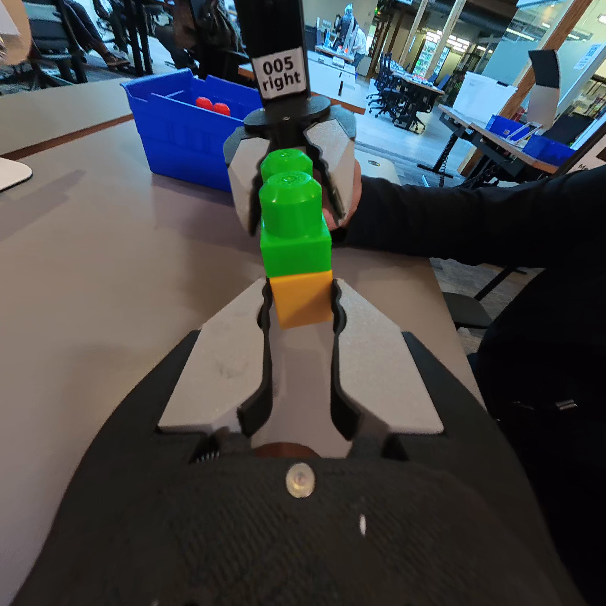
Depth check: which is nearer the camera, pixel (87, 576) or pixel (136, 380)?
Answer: pixel (87, 576)
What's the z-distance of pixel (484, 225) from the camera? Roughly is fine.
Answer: 0.36 m
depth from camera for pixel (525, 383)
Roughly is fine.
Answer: 0.31 m
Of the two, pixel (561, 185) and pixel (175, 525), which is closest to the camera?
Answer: pixel (175, 525)
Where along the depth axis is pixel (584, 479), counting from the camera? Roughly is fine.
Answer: 0.25 m
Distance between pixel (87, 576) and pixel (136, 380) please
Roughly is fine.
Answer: 0.17 m
